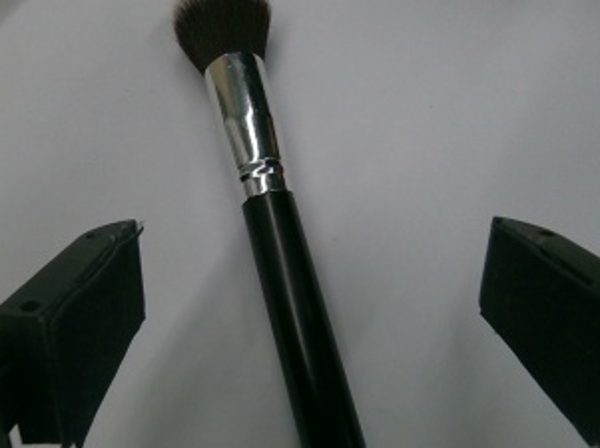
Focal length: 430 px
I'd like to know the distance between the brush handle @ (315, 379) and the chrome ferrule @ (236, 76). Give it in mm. Approximately 95 millimetres
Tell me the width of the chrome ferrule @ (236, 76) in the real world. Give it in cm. Approximately 1.6 centimetres
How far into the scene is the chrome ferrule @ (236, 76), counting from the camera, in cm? Approximately 14.0 centimetres
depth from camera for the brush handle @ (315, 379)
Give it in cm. Approximately 11.2 centimetres
